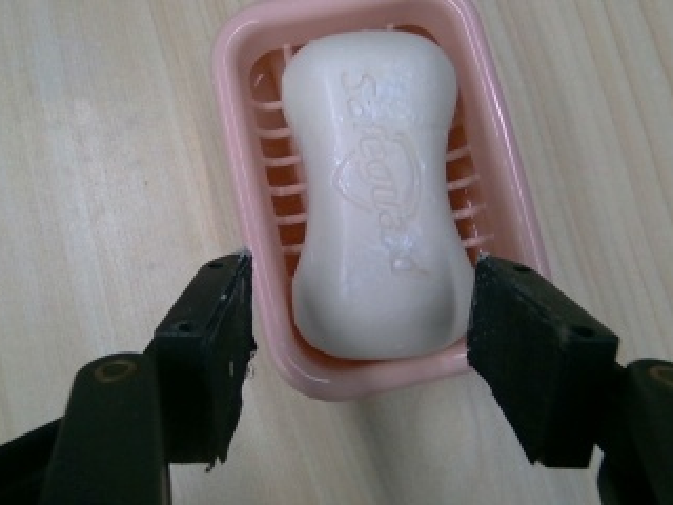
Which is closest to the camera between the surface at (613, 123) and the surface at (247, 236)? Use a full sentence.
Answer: The nearer to the camera, of the surface at (613, 123) and the surface at (247, 236), is the surface at (247, 236).
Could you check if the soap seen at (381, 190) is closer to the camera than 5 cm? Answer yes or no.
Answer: no
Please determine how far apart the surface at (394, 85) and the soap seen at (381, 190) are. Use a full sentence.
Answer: The distance from the surface at (394, 85) to the soap seen at (381, 190) is 2.8 cm.
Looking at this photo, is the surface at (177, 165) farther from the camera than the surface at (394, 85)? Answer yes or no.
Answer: yes
